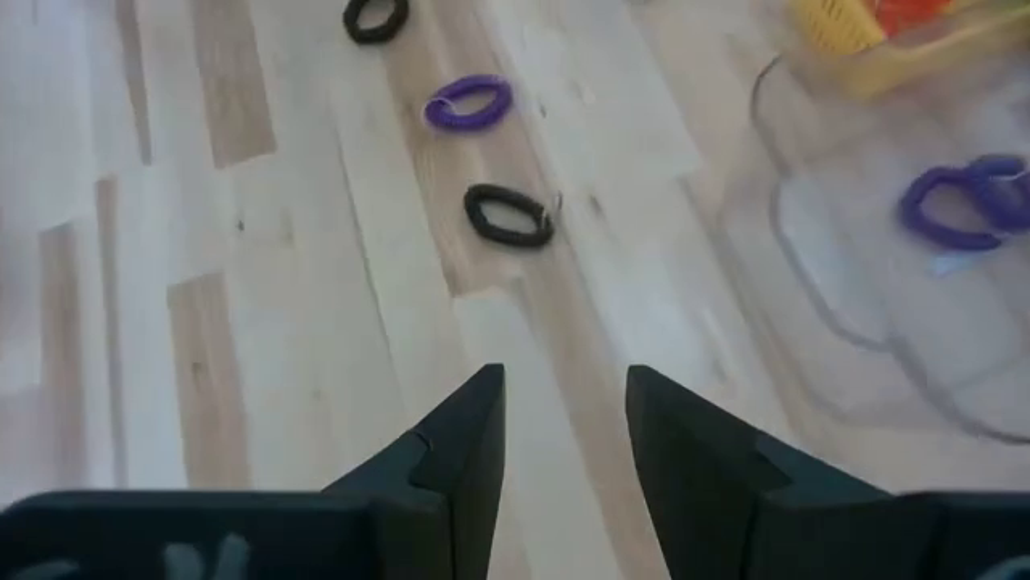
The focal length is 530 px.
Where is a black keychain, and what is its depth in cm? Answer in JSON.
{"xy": [485, 194], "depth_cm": 32.6}
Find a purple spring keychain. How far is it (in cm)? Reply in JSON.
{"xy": [444, 120], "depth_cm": 34.3}
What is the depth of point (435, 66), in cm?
36.3
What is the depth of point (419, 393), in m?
0.298
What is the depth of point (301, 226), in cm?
33.8
